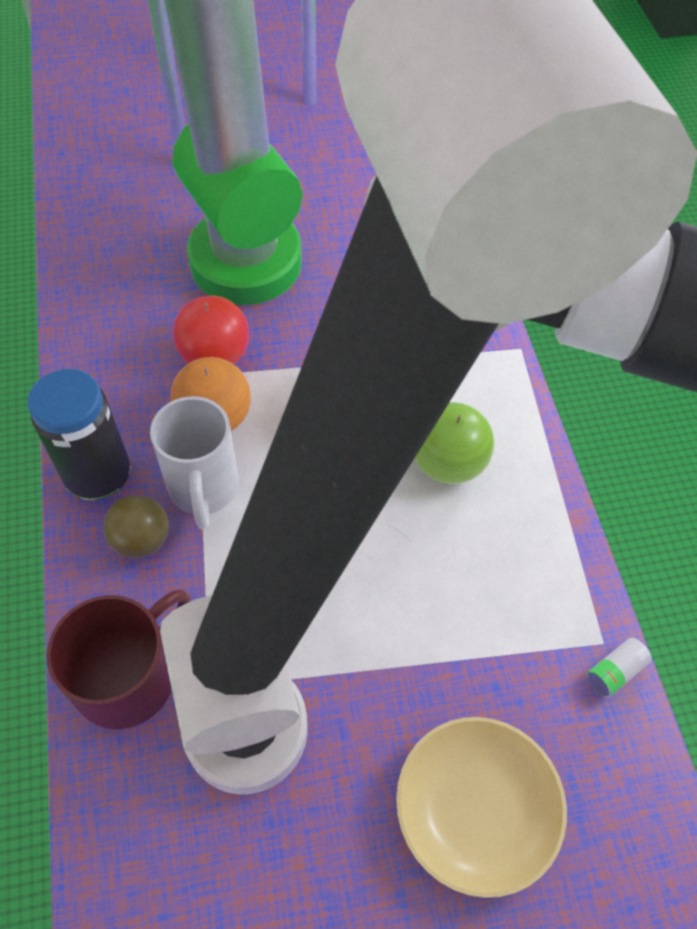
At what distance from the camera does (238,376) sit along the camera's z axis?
0.826m

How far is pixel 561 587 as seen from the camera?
2.586ft

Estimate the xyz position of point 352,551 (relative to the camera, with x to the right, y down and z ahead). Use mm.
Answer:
(2, 41, 410)

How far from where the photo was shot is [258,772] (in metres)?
0.667

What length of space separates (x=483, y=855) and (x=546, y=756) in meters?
0.090

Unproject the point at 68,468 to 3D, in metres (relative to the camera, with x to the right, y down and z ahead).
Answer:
(-0.246, 0.004, 0.767)

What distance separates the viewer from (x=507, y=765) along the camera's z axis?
0.701 metres

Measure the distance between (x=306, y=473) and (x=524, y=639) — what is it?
0.469 metres

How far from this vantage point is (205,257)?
936 mm

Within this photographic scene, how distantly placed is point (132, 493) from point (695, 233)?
1.837 ft

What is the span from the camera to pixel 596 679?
0.728 metres

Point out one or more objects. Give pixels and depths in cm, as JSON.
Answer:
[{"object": "battery", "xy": [619, 667], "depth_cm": 72.5}, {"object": "bowl", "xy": [481, 806], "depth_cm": 68.7}]

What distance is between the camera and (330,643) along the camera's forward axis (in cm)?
75.6

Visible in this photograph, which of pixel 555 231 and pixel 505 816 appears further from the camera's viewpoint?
pixel 505 816

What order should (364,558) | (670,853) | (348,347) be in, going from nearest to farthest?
1. (348,347)
2. (670,853)
3. (364,558)

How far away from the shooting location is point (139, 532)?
75.1cm

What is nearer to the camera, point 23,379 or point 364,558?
point 364,558

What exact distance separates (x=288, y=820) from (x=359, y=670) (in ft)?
0.435
